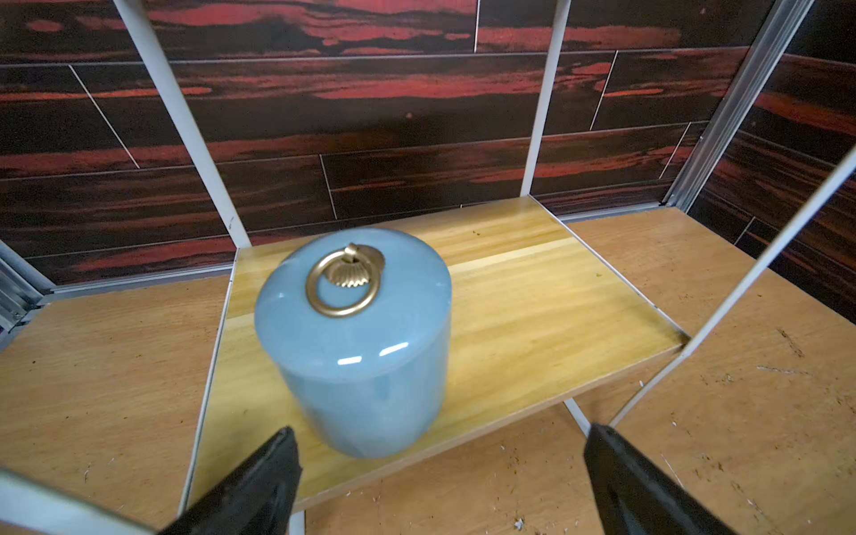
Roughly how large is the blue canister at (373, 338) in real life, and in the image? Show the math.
True size ≈ 9.1 cm
Edge pixels: (313, 241), (429, 426)
Apparent size = √((429 − 313)² + (426 − 241)²) = 218 px
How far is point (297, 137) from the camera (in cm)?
39.5
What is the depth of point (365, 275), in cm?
10.1
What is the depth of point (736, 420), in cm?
32.1
